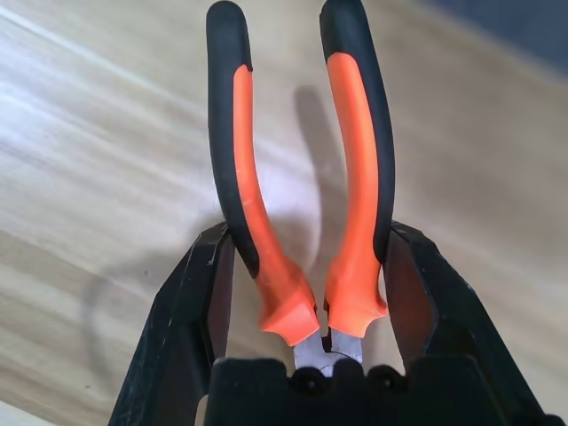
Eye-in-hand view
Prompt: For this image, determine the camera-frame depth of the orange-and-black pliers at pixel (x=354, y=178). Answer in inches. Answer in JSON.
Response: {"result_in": 4.0}

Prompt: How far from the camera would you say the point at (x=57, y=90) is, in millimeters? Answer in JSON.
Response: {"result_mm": 148}

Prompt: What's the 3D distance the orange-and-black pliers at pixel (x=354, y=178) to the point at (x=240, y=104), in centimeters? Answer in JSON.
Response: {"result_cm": 3.8}

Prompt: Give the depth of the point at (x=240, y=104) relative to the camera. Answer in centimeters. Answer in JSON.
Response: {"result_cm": 9.8}

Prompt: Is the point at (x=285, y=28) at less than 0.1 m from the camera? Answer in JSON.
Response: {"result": false}

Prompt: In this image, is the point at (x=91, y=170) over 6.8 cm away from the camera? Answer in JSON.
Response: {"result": true}

